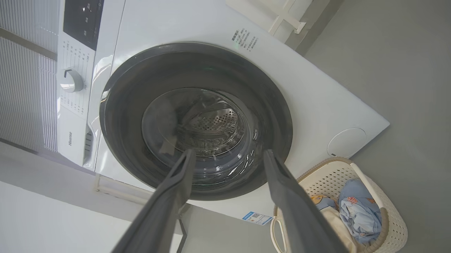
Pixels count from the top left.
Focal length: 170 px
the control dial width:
5 cm.
